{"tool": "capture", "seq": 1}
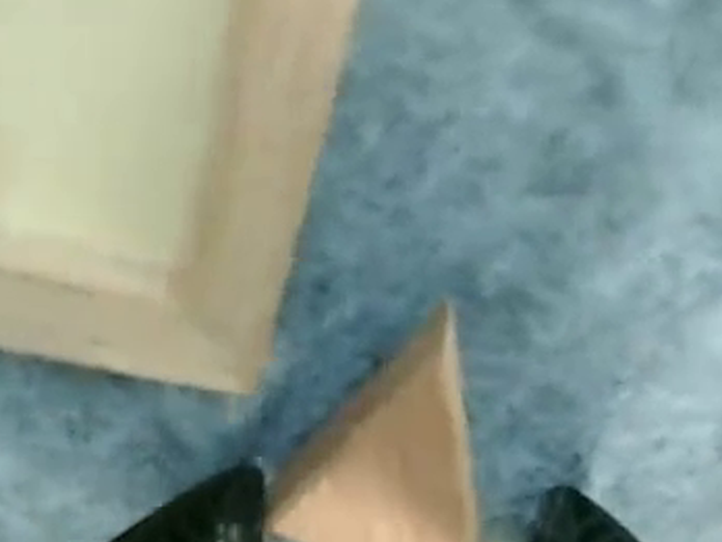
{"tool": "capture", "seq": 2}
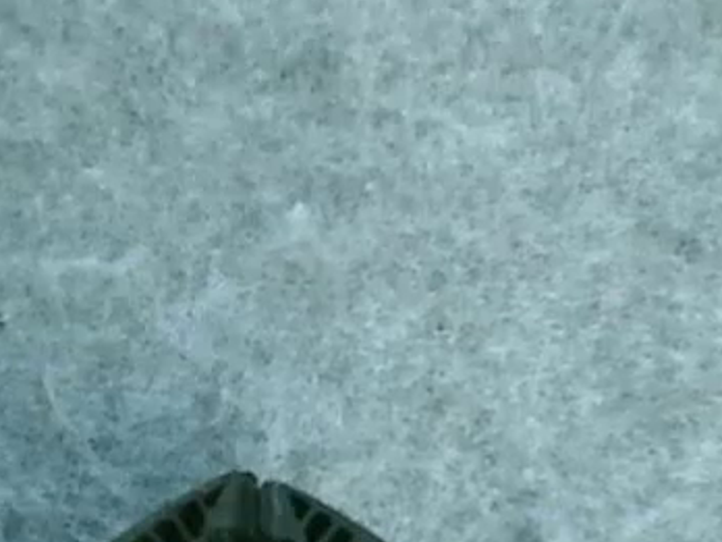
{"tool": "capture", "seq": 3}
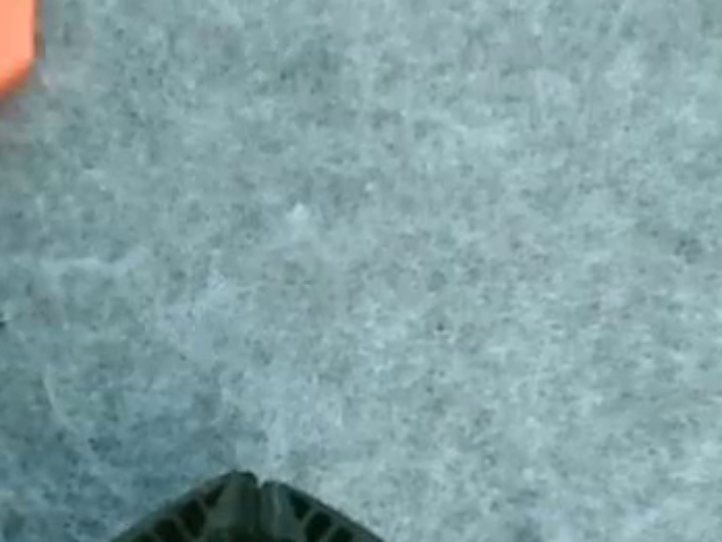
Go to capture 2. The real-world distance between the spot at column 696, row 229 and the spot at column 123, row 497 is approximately 103 mm.
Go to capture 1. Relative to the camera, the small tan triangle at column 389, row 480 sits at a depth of 103 mm.
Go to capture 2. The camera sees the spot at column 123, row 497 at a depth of 140 mm.
